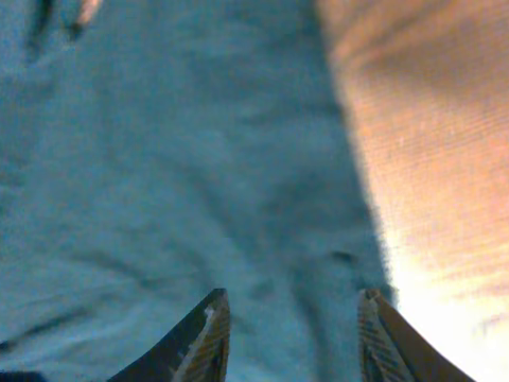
[request] Looking at this frame, how far are the fingertips from the fabric near (158,181)?
[reply] 7.4 inches
